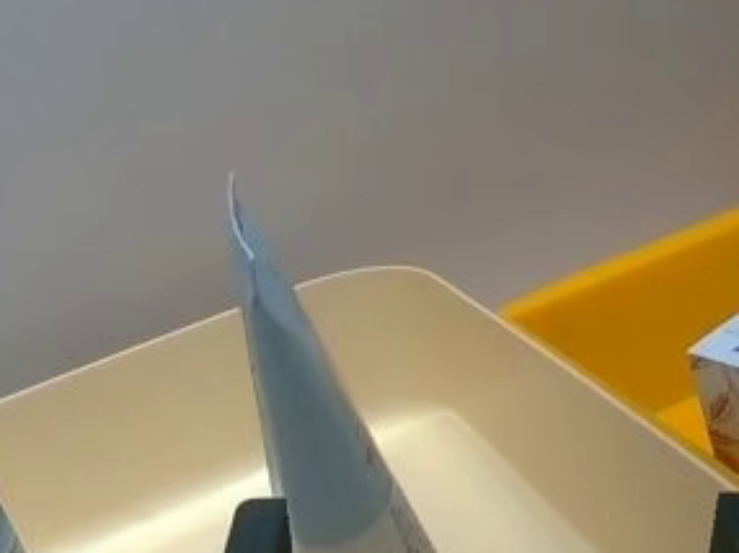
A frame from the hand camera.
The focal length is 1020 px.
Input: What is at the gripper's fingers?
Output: A tapered, bluish-grey packet or tube is next to the left finger, though a firm grip isn't clear.
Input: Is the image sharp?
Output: No, it looks somewhat soft and blurry.
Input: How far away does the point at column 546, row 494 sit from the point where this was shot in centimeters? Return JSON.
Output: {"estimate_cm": 36.6}
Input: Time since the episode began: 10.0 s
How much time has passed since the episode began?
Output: 10.0 s
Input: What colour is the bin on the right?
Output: It is yellow-orange.
